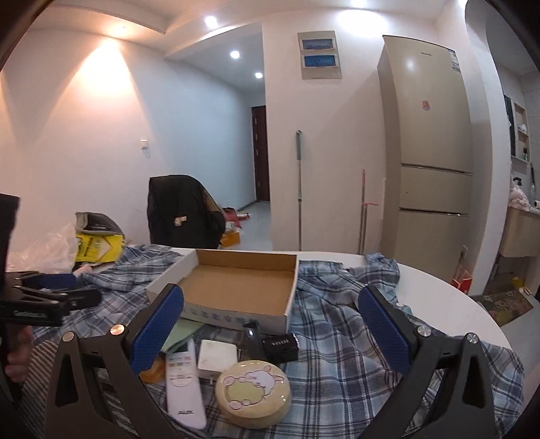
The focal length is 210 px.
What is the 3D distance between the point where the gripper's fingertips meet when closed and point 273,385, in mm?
112

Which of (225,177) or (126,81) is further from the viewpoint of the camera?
(225,177)

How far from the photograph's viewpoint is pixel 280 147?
160.4 centimetres

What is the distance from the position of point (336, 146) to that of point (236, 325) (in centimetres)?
151.6

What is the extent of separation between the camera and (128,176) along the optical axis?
1.645m

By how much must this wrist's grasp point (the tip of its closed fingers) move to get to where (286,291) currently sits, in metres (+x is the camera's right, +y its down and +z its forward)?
(0.030, 0.083, 0.234)

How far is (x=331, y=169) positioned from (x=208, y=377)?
1576 mm

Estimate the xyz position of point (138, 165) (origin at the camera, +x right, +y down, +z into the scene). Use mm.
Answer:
(-1327, -607, 1753)

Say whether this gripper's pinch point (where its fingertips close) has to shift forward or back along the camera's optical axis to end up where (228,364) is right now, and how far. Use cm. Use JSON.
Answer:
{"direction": "forward", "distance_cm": 6.9}

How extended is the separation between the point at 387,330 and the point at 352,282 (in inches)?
11.85

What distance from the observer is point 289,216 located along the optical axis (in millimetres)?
1748

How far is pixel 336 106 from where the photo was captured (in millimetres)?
1358

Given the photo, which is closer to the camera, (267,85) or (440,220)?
(440,220)

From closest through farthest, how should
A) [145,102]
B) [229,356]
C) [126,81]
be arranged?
[229,356]
[126,81]
[145,102]

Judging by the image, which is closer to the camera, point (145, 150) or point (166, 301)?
point (166, 301)

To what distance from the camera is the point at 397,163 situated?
1.012 m

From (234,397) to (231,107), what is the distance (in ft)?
13.195

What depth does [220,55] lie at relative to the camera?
2023 millimetres

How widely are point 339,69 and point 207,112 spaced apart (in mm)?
2153

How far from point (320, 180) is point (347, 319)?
56.18 inches

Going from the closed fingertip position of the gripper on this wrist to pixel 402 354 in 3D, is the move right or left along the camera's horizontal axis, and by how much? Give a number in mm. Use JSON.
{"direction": "right", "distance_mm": 50}

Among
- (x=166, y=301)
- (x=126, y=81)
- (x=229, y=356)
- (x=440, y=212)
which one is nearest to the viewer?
(x=166, y=301)

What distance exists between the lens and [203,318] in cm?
27.9

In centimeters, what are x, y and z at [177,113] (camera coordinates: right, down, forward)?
(-114.8, -139.0, 213.5)

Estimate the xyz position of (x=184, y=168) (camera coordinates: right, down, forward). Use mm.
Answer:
(-1086, -730, 2429)

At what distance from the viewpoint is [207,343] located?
0.728ft

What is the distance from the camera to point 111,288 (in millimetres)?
344
